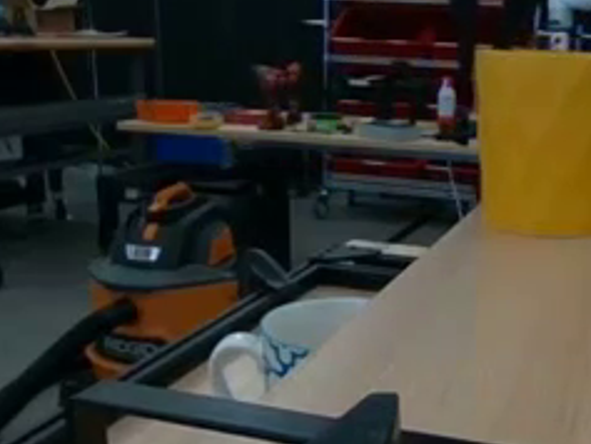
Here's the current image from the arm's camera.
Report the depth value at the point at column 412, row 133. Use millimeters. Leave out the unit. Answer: 3148
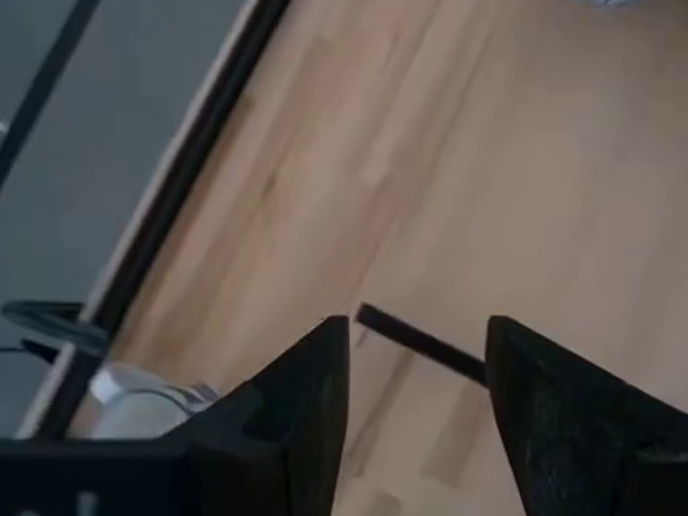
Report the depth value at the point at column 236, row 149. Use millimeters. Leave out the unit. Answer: 483
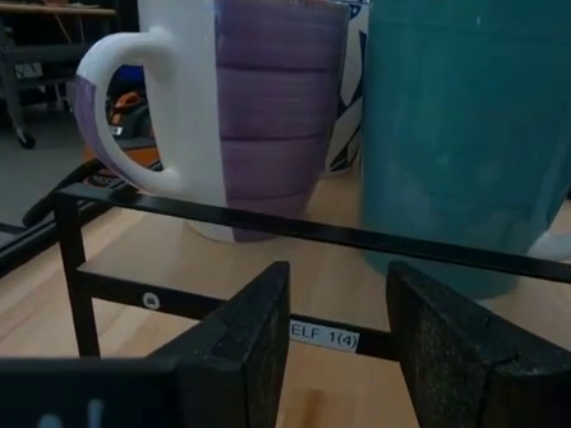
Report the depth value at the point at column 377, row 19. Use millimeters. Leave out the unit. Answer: 143
